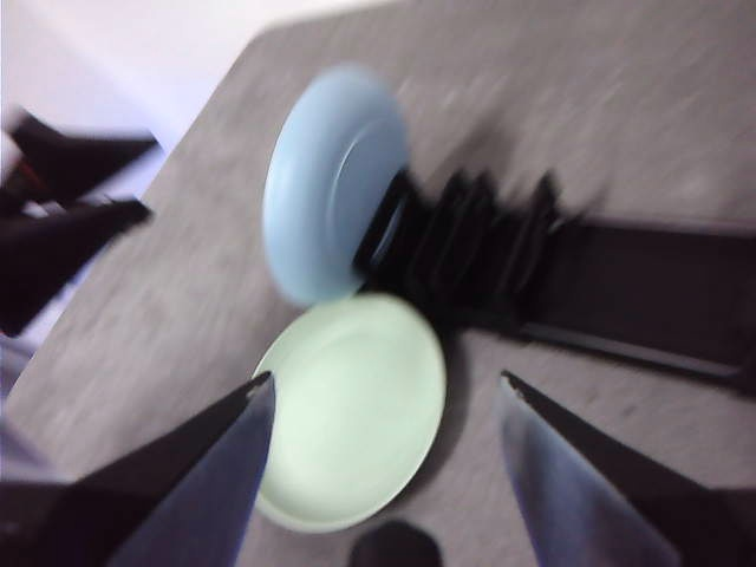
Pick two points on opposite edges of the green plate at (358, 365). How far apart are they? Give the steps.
Actual size ≈ 19.4 cm
Edge pixels: (349, 299), (351, 525)
Size in pixels = √((351 - 349)² + (525 - 299)²) = 226 px
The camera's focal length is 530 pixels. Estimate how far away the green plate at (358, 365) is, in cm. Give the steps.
Depth = focal length × actual size / size in pixels = 530 × 19.4 / 226 = 45.5 cm
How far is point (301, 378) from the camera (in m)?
0.51
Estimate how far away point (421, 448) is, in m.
0.40
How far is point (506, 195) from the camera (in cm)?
49.8
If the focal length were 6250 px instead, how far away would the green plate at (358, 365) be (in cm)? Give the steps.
Depth = focal length × actual size / size in pixels = 6250 × 19.4 / 226 = 536.5 cm
